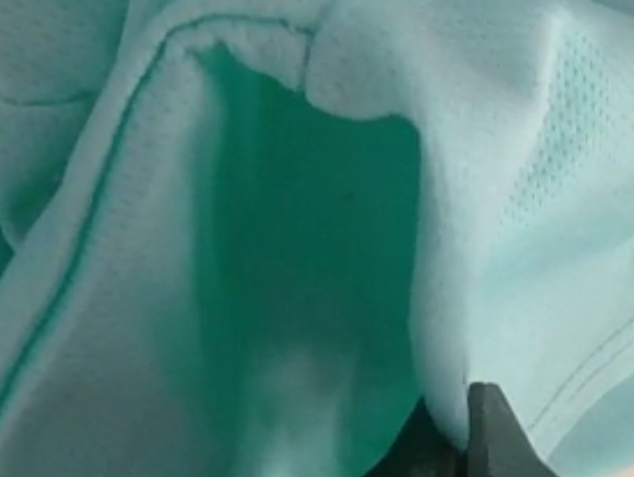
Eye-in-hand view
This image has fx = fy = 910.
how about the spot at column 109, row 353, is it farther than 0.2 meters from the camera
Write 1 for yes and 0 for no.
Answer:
0
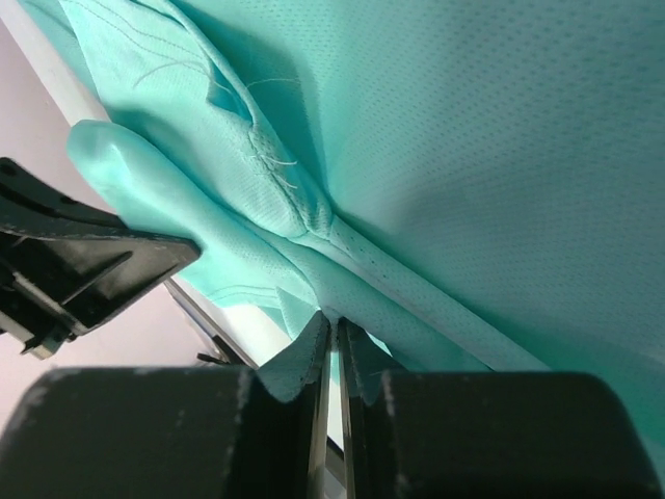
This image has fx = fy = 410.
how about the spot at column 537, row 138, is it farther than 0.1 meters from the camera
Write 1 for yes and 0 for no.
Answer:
0
